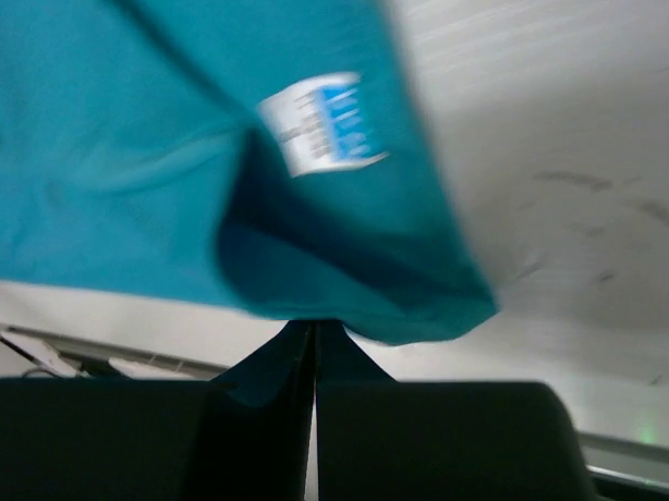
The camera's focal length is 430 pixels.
**Question:** Give an estimate of the distance between the spot at pixel 496,277 and the spot at pixel 226,204.
(a) 3.7 inches
(b) 7.2 inches
**Answer:** a

**Question:** The spot at pixel 105,25 or the spot at pixel 630,475: which one is nearer the camera?
(a) the spot at pixel 630,475
(b) the spot at pixel 105,25
**Answer:** b

**Question:** For this image, determine the depth of the spot at pixel 78,296.
(a) 14.3 inches
(b) 7.5 inches
**Answer:** a

**Question:** Give me the direct distance from the spot at pixel 105,25 to the spot at pixel 33,143.
(a) 5.9 inches
(b) 2.0 inches
(c) 10.2 inches
(d) 3.4 inches
**Answer:** d

**Question:** I want to know how far the spot at pixel 33,143 is from the camera.
(a) 2.7 inches
(b) 11.2 inches
(c) 7.0 inches
(d) 4.3 inches
**Answer:** c

